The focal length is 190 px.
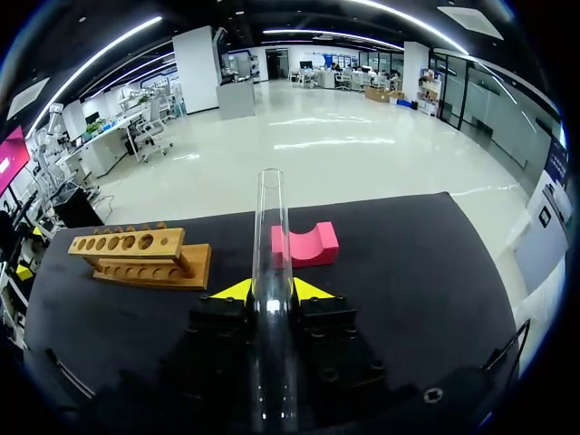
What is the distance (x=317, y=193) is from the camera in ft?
5.339

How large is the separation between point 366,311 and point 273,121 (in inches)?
128.61

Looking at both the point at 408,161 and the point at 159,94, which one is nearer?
the point at 408,161

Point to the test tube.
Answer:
[270,227]

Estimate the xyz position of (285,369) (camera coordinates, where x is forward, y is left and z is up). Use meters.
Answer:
(0.065, -0.003, -0.072)

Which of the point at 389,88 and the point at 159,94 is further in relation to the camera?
the point at 389,88

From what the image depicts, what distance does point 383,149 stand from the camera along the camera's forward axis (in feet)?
7.304

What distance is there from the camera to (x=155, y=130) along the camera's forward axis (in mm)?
2315

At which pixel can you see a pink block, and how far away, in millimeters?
[308, 246], 235 millimeters

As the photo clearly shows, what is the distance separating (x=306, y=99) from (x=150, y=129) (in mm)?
3503

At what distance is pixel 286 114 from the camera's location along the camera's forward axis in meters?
3.257

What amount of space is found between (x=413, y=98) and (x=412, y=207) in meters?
6.166

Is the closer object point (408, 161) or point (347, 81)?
point (408, 161)

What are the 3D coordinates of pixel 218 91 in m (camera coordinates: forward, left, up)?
(2.922, 1.100, 2.226)

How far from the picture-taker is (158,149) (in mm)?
2502

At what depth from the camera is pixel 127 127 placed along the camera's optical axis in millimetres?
2206

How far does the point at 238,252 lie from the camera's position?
25.9 cm

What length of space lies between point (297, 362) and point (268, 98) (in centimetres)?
513.2

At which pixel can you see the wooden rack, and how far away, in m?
(140, 255), 0.161 m

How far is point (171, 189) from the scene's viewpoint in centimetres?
178.7
